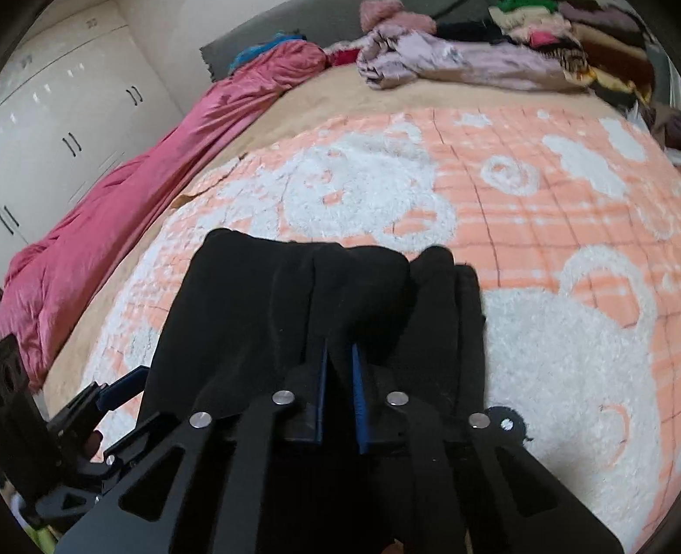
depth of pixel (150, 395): 0.130 metres
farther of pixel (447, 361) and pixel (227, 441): pixel (447, 361)
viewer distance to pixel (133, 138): 1.607 metres
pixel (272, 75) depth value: 0.896 metres
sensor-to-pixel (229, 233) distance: 0.200 metres
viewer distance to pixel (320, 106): 0.585 metres
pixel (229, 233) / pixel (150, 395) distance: 0.138 metres
